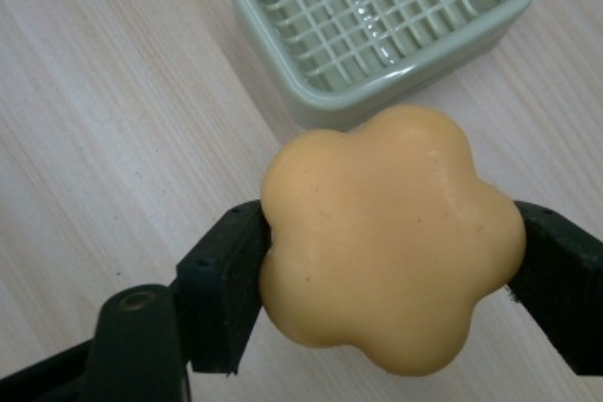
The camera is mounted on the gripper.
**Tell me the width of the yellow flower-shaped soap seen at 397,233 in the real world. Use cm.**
Around 5.5 cm across.

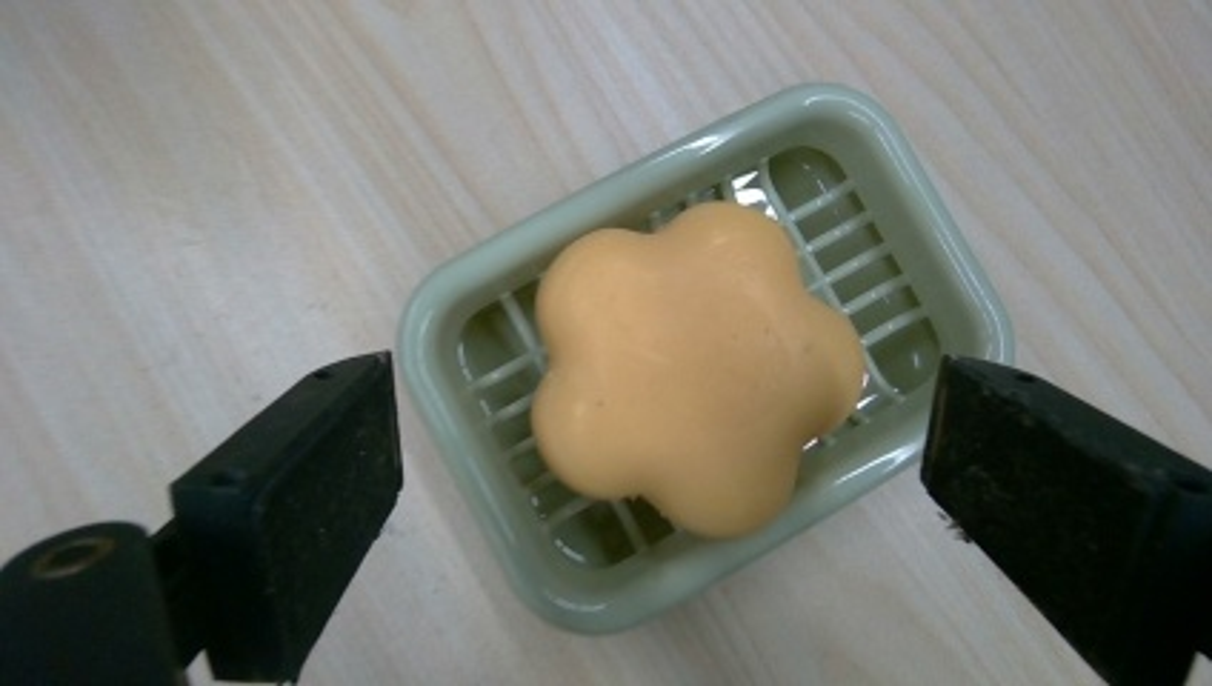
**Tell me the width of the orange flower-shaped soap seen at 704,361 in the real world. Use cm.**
Around 5.9 cm across.

